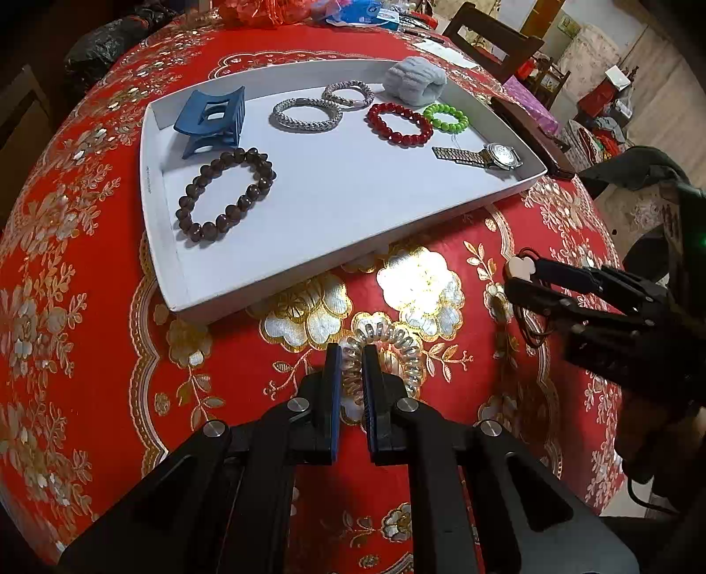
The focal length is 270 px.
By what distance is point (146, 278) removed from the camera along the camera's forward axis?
0.431 ft

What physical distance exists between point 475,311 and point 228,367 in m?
0.152

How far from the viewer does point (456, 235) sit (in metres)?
0.186

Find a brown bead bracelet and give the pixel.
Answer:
(225, 194)

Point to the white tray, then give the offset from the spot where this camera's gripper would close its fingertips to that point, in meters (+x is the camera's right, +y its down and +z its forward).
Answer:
(177, 287), offset (-0.087, -0.036, -0.012)

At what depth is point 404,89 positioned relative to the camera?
0.221 meters

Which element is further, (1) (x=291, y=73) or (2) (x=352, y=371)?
(1) (x=291, y=73)

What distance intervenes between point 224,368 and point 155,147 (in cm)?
18.5

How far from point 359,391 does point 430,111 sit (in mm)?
279

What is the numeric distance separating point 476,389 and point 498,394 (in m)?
0.019

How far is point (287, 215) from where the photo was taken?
16.2 centimetres

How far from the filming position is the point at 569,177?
0.281m

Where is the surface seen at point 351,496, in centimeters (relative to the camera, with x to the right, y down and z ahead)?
(0.1, 10.7, 11.1)

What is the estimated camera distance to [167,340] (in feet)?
0.402

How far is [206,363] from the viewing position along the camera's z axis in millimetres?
123

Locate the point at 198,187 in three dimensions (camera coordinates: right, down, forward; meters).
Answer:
(-0.100, -0.068, 0.152)

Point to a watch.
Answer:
(481, 156)

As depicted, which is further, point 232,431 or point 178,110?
point 178,110

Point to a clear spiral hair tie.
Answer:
[388,349]

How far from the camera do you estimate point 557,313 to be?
0.407 ft

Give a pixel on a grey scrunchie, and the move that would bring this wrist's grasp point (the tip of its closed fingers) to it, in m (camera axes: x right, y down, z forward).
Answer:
[415, 80], offset (0.067, -0.247, 0.079)

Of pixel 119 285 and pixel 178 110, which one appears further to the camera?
pixel 178 110
